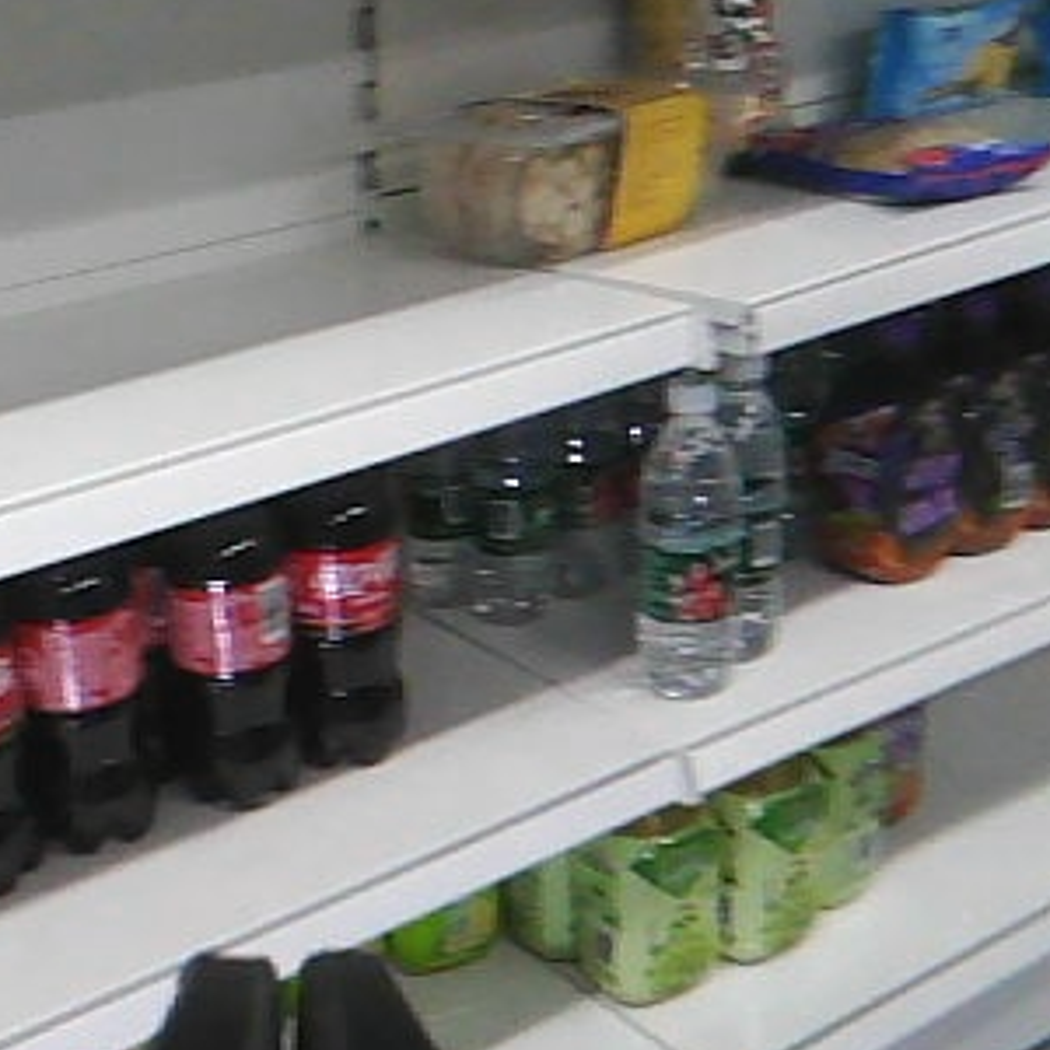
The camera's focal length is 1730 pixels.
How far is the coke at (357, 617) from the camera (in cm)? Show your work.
Real span ≈ 6.7 cm
Edge pixels: (296, 620), (397, 616)
Span in pixels = sqrt((397 - 296)^2 + (620 - 616)^2) = 101 px
Distance from the camera = focal length * real span / span in pixels = 1730 * 6.7 / 101 = 114.8 cm
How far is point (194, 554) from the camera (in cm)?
103.9
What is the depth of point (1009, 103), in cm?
146.4
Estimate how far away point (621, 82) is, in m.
1.165
